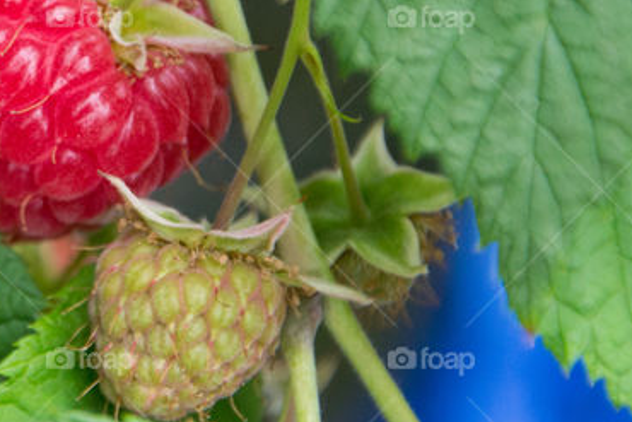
Judging by eye, the unripe green raspberry located at [181, 322] is 12.5 centimetres from the camera.
The red raspberry located at [52, 86] has a depth from the camera of 13.3 centimetres.
Seen from the camera, the surface at [429, 204] lies at a depth of 13.4 centimetres.
From the viewpoint of this photo, the surface at [537, 173] is 10.8 centimetres away.
Seen from the camera, the surface at [508, 146] lies at a depth of 10.7 centimetres.
